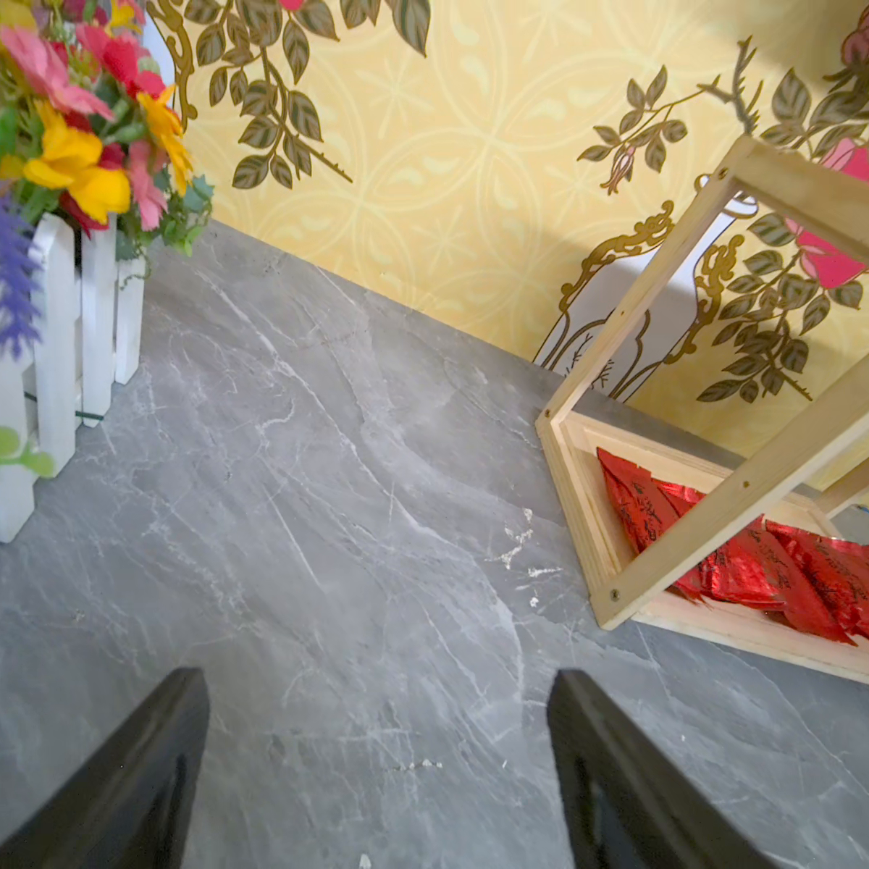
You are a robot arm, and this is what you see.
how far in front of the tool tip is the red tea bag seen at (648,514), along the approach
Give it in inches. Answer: 7.5 in or so.
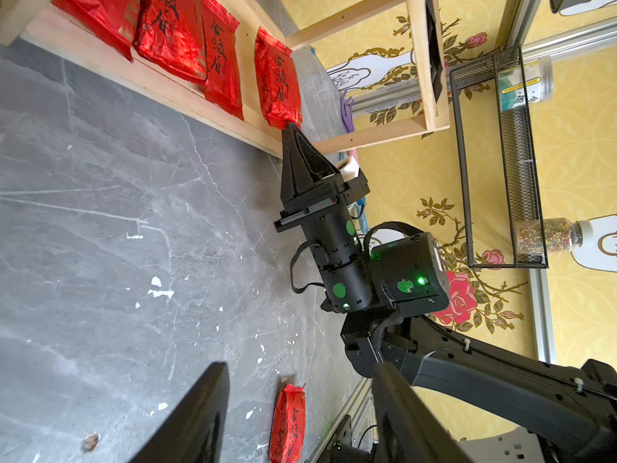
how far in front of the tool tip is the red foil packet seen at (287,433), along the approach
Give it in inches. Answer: 5.1 in or so.
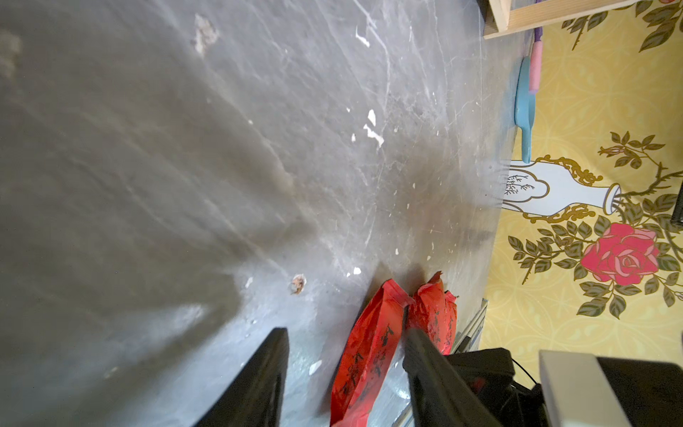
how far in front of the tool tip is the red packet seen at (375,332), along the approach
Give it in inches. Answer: 1.9 in or so.
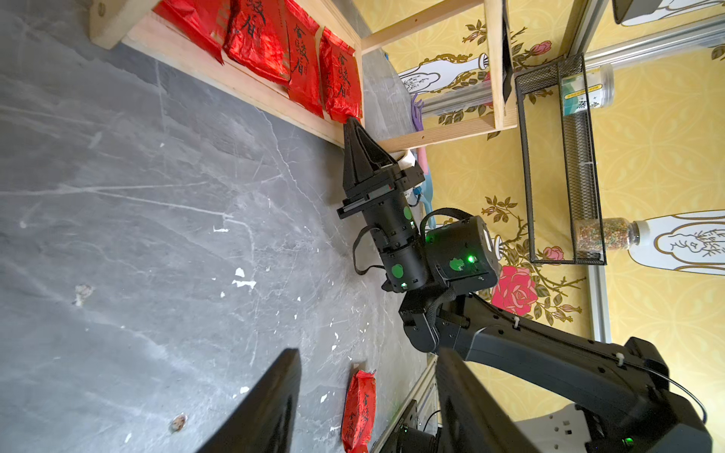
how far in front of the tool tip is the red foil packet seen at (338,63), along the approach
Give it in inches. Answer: 11.1 in or so.
